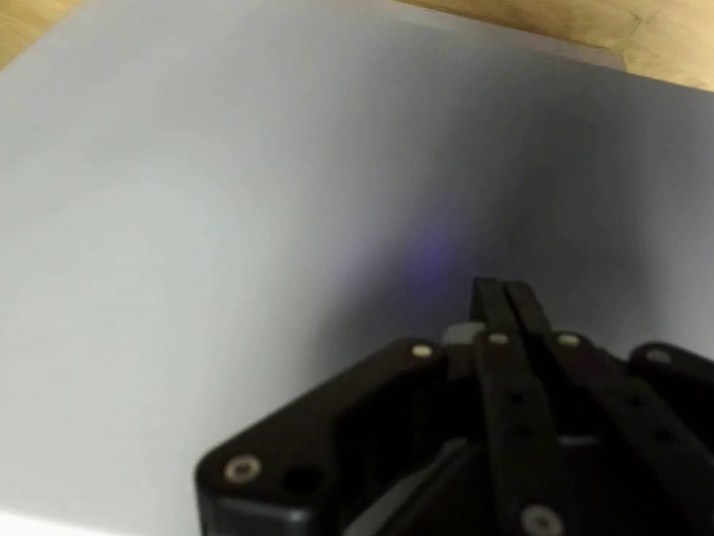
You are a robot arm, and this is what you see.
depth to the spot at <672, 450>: 8 centimetres
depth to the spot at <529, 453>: 8 centimetres
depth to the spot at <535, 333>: 14 centimetres
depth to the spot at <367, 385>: 11 centimetres
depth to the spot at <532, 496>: 7 centimetres
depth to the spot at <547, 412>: 9 centimetres
